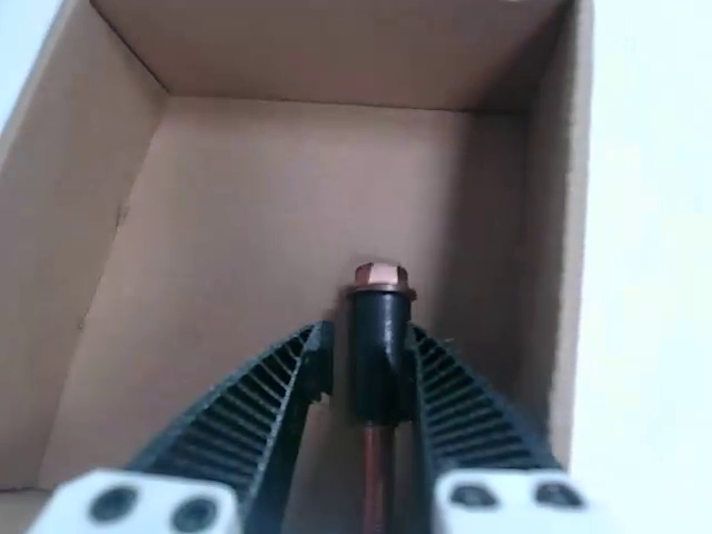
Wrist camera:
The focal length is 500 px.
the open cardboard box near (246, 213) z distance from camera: 18.7 centimetres
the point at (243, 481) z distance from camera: 8.4 centimetres
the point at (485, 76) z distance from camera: 16.9 centimetres
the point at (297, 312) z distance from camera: 17.1 centimetres
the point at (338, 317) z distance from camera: 16.9 centimetres
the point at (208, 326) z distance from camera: 17.5 centimetres
